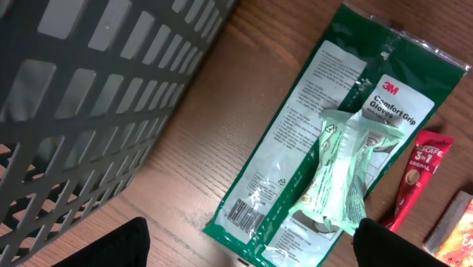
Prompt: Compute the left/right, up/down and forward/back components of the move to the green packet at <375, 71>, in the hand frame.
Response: Right 13.0 cm / up 2.3 cm / forward 19.5 cm.

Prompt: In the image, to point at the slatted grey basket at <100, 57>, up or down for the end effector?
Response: Up.

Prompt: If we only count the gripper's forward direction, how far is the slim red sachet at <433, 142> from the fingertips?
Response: 16.1 cm.

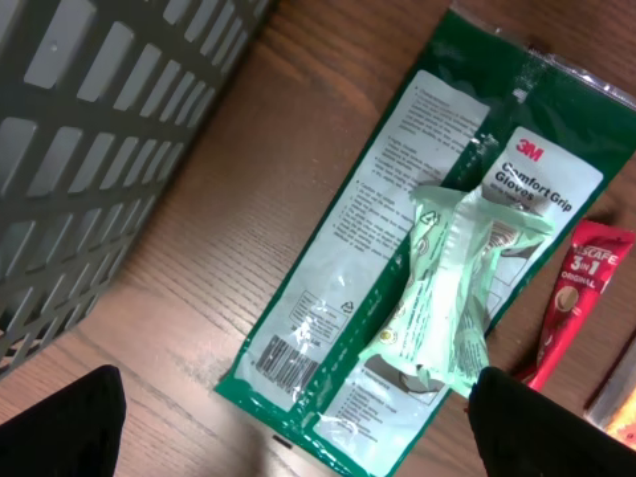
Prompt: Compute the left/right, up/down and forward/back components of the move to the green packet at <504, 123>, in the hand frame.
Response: Right 13.0 cm / up 2.0 cm / forward 19.5 cm.

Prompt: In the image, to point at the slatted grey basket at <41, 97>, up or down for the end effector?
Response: Up.

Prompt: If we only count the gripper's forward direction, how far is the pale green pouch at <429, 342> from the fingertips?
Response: 12.4 cm.

